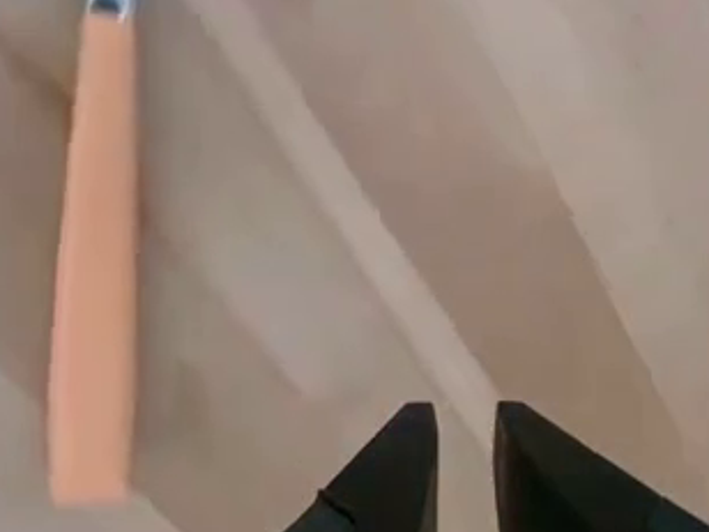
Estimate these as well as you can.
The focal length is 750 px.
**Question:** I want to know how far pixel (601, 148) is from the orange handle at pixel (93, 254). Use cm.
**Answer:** Approximately 14.2cm.

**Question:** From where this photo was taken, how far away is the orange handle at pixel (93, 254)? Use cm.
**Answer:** Approximately 17.5cm.

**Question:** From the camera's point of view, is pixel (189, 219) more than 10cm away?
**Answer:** Yes.

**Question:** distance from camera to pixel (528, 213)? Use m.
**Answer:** Approximately 0.215m.

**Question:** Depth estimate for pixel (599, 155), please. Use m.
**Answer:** Approximately 0.216m.

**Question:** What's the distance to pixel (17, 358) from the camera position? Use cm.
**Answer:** Approximately 17.8cm.

